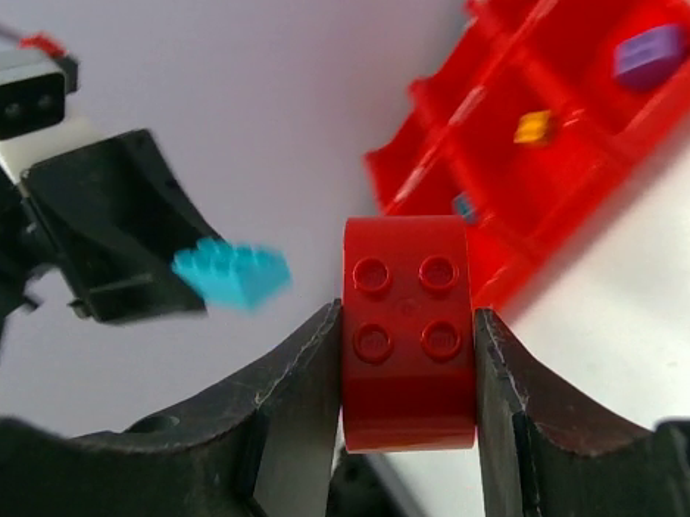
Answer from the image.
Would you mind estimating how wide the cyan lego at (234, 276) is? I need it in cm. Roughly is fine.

about 3 centimetres

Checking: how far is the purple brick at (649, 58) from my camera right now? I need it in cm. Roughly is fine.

about 49 centimetres

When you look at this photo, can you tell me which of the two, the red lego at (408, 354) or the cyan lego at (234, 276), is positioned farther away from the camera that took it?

the cyan lego

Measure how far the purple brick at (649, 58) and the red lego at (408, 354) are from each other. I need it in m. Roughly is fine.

about 0.44 metres

